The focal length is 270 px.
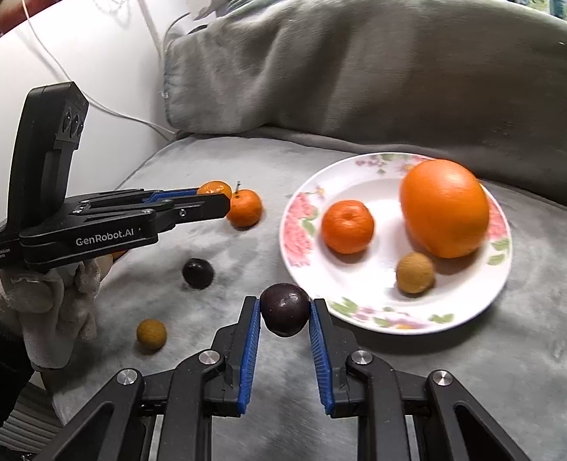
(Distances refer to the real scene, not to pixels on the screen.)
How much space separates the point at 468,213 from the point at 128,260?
317 millimetres

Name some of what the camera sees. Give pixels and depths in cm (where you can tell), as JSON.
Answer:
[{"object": "cable", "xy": [57, 61]}, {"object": "small yellow-brown fruit", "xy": [151, 334], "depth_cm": 17.1}, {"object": "dark plum", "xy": [285, 315], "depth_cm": 11.0}, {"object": "mandarin", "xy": [347, 226], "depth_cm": 18.4}, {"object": "brown longan", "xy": [414, 273], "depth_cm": 15.4}]

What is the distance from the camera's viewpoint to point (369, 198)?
0.232m

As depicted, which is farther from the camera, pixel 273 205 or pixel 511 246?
pixel 273 205

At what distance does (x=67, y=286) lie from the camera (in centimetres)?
14.0

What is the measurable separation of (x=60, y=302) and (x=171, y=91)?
15.43 inches

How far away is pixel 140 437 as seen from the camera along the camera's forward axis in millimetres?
49

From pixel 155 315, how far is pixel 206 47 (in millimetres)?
370

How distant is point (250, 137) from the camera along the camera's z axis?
0.397m

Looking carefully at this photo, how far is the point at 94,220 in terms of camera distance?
115 millimetres

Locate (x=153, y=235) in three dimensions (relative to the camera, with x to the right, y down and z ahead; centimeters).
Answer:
(-6.8, 0.2, 12.9)

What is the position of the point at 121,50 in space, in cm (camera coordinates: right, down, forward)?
(-28.7, -32.4, 33.7)

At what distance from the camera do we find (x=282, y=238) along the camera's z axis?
19.3 cm

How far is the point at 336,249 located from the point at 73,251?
16.8cm

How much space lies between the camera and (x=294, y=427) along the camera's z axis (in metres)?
0.123

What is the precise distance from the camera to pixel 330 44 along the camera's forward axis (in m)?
0.236

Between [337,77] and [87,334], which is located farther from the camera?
[337,77]

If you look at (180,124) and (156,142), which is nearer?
(180,124)
